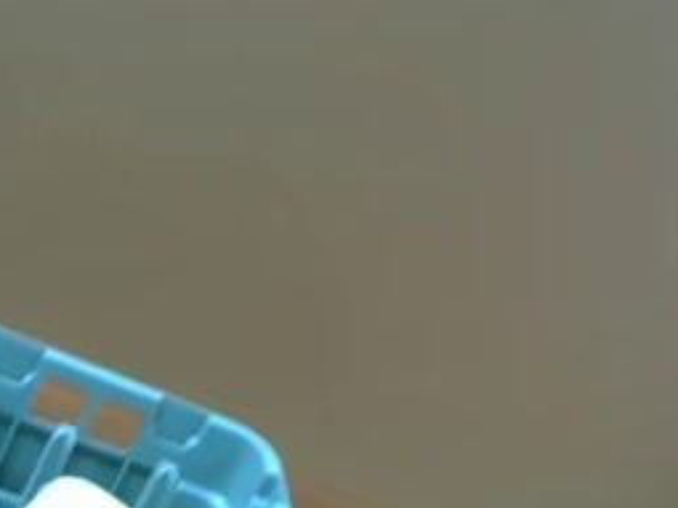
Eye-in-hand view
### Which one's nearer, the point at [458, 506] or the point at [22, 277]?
the point at [22, 277]

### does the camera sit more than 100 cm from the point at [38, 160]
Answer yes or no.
no

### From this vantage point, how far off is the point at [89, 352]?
63.4 cm

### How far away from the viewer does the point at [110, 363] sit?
63.9 cm

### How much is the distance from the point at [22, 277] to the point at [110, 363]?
9.0 cm

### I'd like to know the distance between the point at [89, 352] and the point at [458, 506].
32.9 cm

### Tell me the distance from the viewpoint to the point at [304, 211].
63.0 cm

